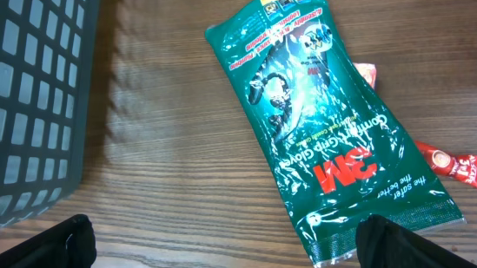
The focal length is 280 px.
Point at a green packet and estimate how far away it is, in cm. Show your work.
Location: (352, 172)
Opposite edges: (269, 165), (378, 97)
Size in the image = sqrt((378 - 269)^2 + (165 - 97)^2) = 128 px
Actual size: about 12.8 cm
Distance = focal length * actual size / size in the image = 280 * 12.8 / 128 = 28.0 cm
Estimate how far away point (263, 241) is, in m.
0.314
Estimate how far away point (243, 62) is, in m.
0.325
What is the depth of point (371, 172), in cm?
26.5
